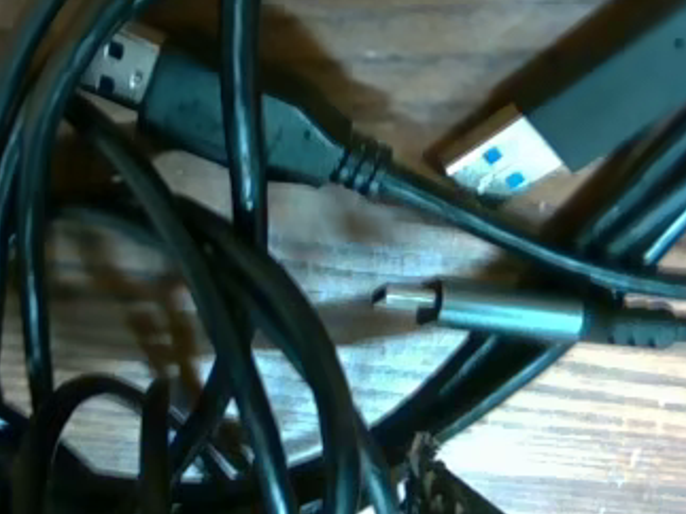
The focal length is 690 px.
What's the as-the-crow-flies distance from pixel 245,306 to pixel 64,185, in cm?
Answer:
Roughly 3.7 cm.
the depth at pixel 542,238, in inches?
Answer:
The camera is 4.5 in from pixel 542,238.
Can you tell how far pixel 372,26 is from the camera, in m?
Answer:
That's 0.099 m.
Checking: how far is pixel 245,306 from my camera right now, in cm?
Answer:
Close to 10.0 cm.
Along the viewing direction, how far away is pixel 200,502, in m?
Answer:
Looks like 0.119 m.
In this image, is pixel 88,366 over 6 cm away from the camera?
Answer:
Yep
